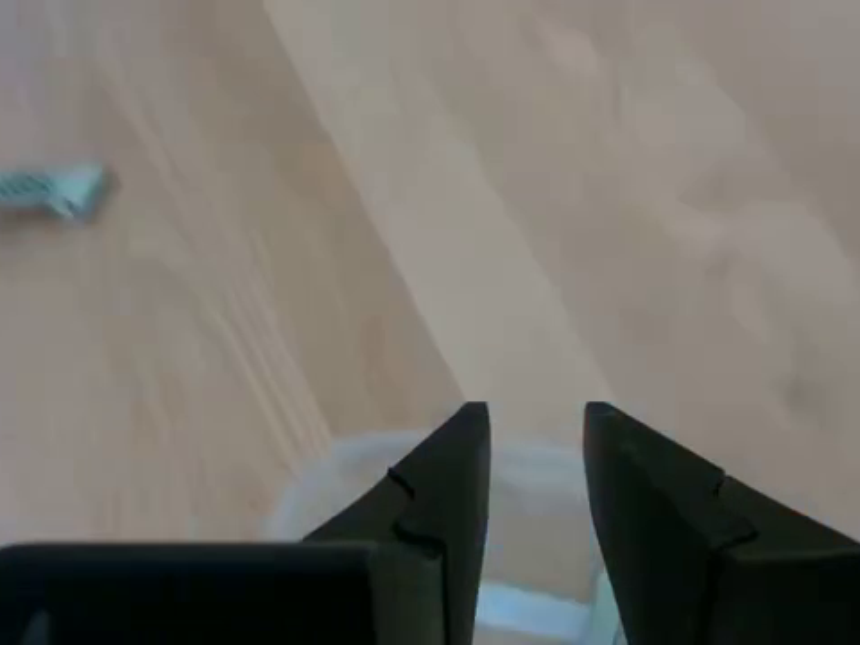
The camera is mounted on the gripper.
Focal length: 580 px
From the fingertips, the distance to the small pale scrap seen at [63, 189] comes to 23 centimeters.
